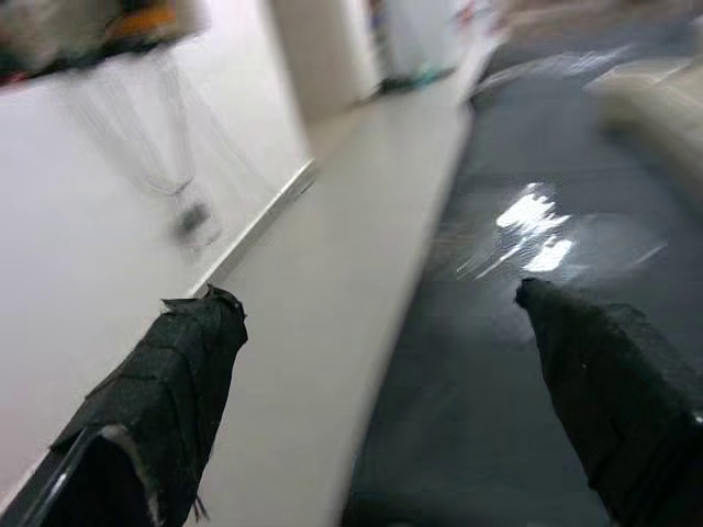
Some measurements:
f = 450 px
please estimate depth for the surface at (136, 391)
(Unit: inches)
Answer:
2.5 inches.
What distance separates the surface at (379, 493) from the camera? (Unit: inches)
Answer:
7.6 inches.
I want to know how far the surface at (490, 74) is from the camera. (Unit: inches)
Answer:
30.2 inches.
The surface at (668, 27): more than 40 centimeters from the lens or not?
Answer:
Yes.
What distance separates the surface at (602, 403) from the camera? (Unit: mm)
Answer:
74 millimeters.
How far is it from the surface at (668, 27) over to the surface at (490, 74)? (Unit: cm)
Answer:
34.9 centimeters.
